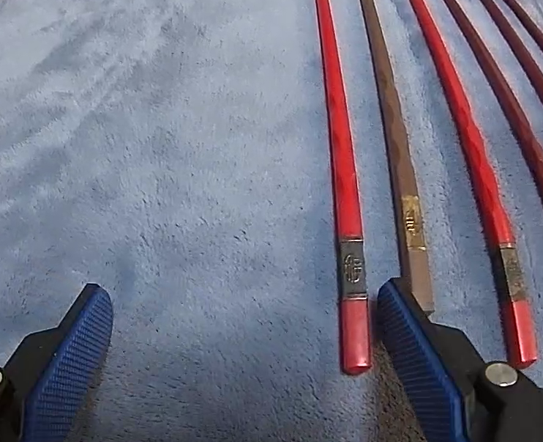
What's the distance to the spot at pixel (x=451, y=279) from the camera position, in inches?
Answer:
Approximately 5 inches
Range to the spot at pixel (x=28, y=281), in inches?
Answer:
Approximately 5 inches
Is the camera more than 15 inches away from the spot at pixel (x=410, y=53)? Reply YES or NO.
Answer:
NO
